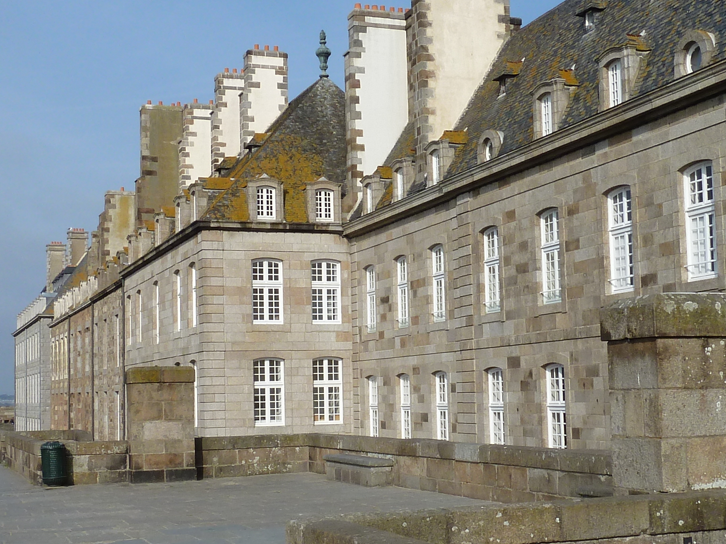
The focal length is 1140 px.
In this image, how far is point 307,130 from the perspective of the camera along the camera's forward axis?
39589 millimetres

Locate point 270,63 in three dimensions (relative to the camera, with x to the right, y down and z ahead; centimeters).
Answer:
(-351, -796, 4373)

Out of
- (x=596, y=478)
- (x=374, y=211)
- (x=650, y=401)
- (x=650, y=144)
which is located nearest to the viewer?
(x=650, y=401)

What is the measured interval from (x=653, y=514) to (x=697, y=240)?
1486 centimetres

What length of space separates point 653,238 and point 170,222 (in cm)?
2425

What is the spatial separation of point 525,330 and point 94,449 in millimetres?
10298

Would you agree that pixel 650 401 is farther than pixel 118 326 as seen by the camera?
No

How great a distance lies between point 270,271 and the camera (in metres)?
36.3

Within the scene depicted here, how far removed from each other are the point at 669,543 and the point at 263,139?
106ft

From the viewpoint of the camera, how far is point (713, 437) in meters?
8.70

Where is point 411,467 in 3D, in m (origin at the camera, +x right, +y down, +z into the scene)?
(0.80, 3.22, 18.59)

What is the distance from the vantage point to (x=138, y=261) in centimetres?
4497

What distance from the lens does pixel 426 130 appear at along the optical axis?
110ft

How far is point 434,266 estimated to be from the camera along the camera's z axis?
31.5m

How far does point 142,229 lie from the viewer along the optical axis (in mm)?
49144

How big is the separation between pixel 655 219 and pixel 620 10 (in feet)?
22.7

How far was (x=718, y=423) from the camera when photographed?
871cm

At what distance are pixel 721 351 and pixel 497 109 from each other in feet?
75.3

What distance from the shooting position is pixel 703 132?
2119 cm

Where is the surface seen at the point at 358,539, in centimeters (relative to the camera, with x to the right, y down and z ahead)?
(-2, 147, 620)

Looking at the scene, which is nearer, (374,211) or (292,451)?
(292,451)

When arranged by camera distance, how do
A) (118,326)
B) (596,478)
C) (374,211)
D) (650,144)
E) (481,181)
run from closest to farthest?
(596,478), (650,144), (481,181), (374,211), (118,326)

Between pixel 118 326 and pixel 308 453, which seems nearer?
pixel 308 453
